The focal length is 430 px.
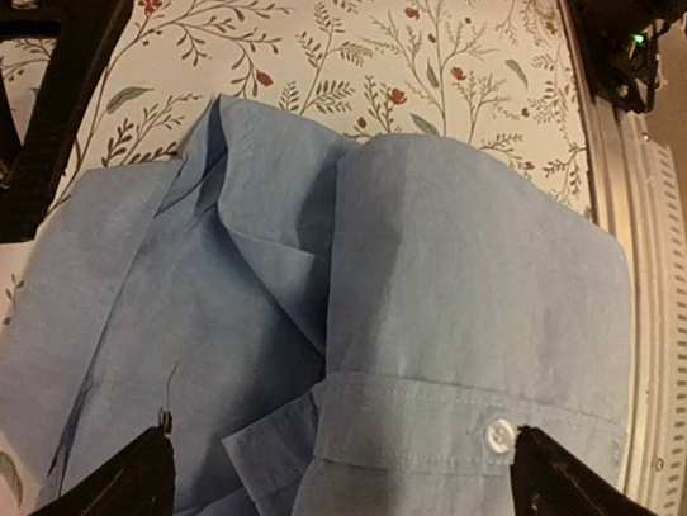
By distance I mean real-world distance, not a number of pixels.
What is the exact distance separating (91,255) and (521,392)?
18.0 centimetres

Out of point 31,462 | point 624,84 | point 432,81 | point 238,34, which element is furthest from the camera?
point 624,84

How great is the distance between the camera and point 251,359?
174 mm

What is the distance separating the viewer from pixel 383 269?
151mm

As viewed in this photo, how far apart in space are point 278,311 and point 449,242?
77mm

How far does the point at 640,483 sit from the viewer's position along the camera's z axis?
0.234m

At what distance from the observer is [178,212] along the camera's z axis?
180 millimetres

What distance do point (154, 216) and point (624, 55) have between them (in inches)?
16.58

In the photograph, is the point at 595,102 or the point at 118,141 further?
the point at 595,102

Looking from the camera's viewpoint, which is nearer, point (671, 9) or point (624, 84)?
point (671, 9)

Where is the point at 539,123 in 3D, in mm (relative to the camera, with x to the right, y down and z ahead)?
(141, -95, 278)

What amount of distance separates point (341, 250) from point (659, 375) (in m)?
0.271

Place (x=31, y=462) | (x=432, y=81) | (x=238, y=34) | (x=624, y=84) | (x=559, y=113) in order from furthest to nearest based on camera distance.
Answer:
(x=624, y=84) → (x=559, y=113) → (x=432, y=81) → (x=238, y=34) → (x=31, y=462)

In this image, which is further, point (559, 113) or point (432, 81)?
point (559, 113)

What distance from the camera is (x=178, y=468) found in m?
0.158

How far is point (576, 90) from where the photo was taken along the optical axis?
0.999ft

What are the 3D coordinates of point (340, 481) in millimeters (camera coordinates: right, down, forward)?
(-1, 69, 121)

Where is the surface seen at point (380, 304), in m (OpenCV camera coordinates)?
(0.012, 0.016, 0.144)

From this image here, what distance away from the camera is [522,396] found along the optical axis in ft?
0.473

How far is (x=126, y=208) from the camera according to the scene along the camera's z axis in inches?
6.80

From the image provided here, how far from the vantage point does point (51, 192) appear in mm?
95

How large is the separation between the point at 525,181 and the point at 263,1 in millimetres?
193

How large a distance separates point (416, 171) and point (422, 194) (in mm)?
12
